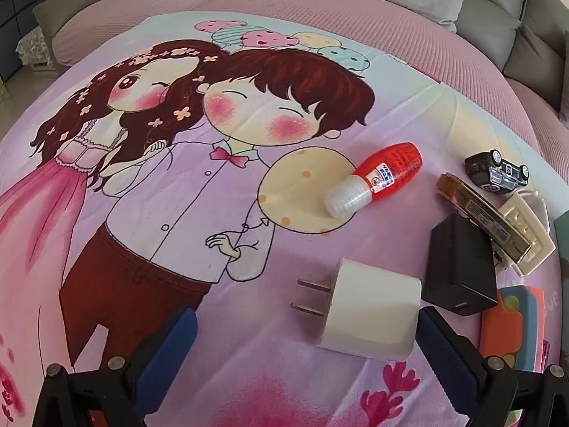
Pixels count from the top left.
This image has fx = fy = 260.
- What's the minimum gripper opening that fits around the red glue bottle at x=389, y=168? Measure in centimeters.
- 2.4 cm
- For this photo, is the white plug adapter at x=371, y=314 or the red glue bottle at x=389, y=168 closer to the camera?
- The white plug adapter
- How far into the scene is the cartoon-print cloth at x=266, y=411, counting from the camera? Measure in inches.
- 3.9 in
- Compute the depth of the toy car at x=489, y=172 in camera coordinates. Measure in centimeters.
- 16.4 cm
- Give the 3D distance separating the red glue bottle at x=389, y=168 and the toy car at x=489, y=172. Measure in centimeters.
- 10.0 cm
